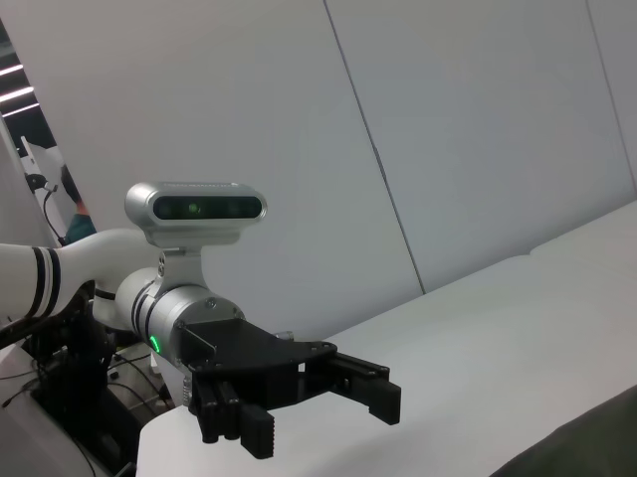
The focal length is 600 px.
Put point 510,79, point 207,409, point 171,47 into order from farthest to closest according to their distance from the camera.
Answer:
point 510,79, point 171,47, point 207,409

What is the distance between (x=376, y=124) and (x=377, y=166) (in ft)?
0.195

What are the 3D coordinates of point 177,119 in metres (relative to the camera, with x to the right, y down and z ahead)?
(-0.191, -0.159, 0.792)

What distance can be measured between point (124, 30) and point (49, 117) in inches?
5.68

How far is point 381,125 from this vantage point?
2.831 ft

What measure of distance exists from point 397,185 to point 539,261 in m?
0.225

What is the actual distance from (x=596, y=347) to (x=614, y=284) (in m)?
0.149

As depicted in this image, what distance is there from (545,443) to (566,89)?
638mm

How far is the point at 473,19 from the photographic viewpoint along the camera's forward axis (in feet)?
2.852

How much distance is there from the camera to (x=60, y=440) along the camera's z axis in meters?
1.630

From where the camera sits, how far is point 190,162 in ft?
2.641

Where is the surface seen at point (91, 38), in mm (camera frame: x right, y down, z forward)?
(-288, -252, 754)

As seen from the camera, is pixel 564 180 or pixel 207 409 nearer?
pixel 207 409

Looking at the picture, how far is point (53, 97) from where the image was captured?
29.72 inches

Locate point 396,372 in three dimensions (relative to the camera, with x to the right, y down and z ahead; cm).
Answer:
(8.1, 14.6, 67.1)

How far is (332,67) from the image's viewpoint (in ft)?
2.726

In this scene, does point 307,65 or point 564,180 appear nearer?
point 307,65

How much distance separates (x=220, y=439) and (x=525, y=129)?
0.621m

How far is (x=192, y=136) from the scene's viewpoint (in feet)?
2.626

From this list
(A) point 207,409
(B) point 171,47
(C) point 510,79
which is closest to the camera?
(A) point 207,409

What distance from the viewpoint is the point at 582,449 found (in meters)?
0.429

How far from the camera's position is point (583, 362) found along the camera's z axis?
0.552 meters
